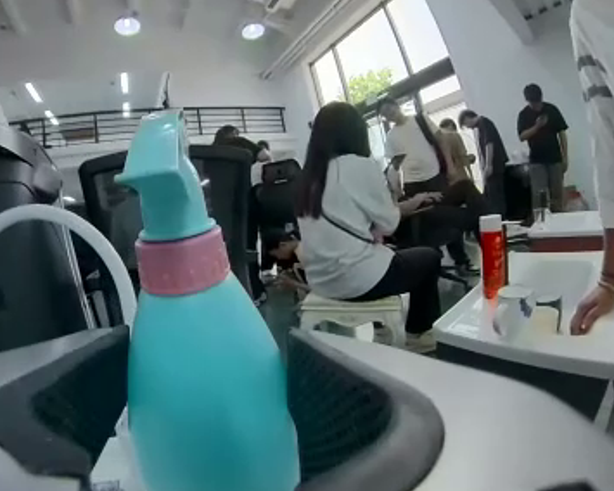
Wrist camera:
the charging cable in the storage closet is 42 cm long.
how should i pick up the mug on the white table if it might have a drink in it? keep it upright and lift gently
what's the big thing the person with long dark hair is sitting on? a stool
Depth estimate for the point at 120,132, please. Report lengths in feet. 15.1 ft or so.
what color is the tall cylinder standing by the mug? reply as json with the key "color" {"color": "red"}
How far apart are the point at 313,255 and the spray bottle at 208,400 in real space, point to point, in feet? Close to 3.0 ft.
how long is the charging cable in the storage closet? 42 cm
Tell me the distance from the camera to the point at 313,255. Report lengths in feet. Looks like 3.3 ft.
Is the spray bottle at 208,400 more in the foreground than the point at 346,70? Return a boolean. True
